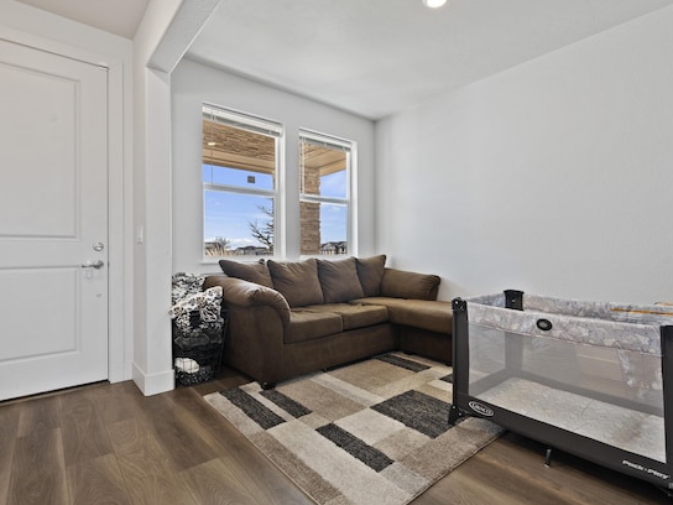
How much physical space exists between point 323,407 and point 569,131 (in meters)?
2.85

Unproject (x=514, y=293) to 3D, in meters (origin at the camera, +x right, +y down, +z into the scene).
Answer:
(1.13, 0.26, 2.29)

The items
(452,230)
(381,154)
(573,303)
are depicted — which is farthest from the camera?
(381,154)

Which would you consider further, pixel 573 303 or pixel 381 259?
pixel 381 259

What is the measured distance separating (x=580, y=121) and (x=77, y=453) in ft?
12.9

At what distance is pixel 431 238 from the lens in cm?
397

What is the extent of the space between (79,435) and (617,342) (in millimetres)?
2577

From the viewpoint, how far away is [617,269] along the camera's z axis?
8.76 feet

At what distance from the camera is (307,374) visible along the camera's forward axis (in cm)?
278

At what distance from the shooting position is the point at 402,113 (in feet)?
14.1

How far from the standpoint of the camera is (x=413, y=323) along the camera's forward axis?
10.3ft

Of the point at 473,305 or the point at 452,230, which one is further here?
the point at 452,230

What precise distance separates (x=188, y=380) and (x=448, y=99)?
11.8 ft

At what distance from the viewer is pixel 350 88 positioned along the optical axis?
3656mm

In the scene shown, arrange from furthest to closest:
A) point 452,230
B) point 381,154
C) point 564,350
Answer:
1. point 381,154
2. point 452,230
3. point 564,350

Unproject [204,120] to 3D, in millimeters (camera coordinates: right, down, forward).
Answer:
(-1223, -1223, 3274)

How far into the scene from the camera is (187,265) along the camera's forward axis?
310 cm

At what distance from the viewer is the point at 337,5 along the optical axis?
2360mm

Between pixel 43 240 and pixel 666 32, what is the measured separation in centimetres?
444

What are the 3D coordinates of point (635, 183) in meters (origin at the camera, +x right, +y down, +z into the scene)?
(2.14, -0.49, 2.57)

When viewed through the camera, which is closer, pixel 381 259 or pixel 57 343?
pixel 57 343

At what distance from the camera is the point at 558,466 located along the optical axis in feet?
5.34

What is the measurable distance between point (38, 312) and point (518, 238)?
12.4ft
